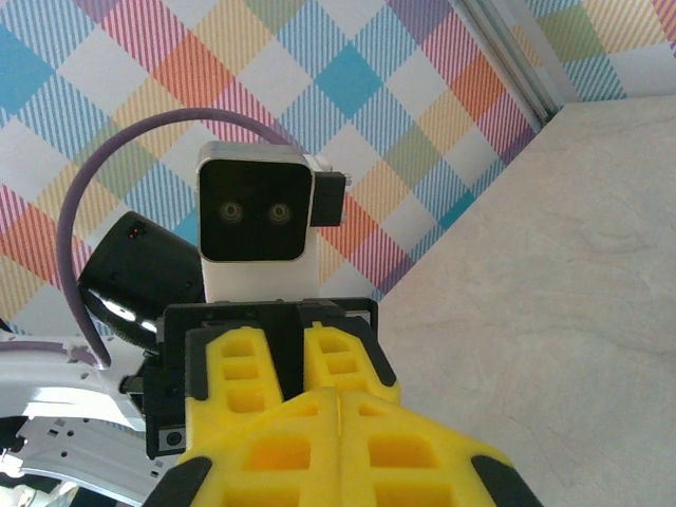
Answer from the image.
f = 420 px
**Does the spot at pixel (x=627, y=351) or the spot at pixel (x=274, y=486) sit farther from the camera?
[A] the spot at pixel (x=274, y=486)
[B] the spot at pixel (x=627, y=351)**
B

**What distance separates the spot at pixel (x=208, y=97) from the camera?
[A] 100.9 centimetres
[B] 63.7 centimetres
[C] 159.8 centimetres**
B

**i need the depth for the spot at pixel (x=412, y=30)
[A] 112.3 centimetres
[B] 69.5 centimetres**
B

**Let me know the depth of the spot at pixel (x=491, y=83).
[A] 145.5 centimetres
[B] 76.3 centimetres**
B

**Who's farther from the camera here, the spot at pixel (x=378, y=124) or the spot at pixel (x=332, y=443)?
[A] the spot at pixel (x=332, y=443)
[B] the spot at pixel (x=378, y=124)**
B

